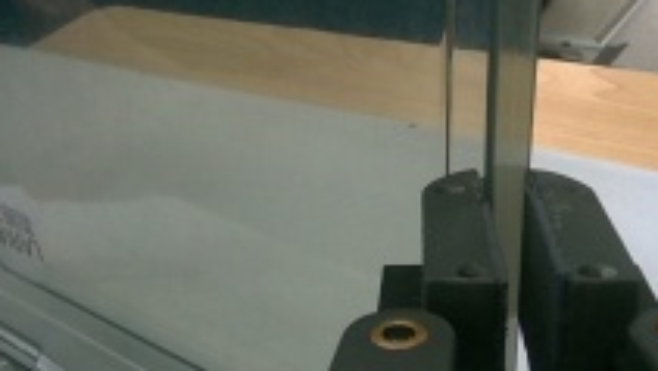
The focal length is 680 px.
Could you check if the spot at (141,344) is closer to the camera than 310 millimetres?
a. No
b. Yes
b.
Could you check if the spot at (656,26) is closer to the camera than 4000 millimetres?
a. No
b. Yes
b.
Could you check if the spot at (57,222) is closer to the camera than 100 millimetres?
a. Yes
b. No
b.
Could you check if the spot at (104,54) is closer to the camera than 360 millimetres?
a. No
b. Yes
b.
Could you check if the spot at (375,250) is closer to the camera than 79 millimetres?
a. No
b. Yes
a.
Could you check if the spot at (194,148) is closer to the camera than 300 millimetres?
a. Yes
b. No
a.
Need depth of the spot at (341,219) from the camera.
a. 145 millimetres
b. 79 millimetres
a.
